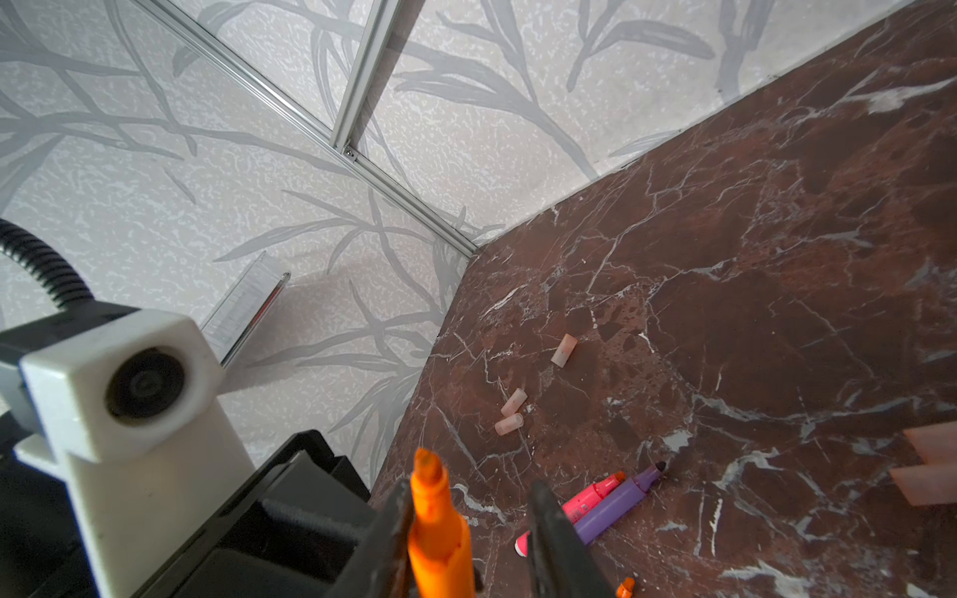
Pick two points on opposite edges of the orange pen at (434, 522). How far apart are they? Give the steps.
Real size ≈ 1.2 cm
Opposite edges: (412, 525), (465, 520)
Size in pixels = √((465 − 412)² + (525 − 520)²) = 53 px
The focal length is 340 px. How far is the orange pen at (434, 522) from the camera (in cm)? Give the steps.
Depth = focal length × real size ÷ size in pixels = 340 × 1.2 ÷ 53 = 7.7 cm
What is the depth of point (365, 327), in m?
0.76
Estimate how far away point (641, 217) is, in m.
0.42
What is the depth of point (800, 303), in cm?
24.0
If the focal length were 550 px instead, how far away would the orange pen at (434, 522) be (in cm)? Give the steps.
Depth = focal length × real size ÷ size in pixels = 550 × 1.2 ÷ 53 = 12.5 cm
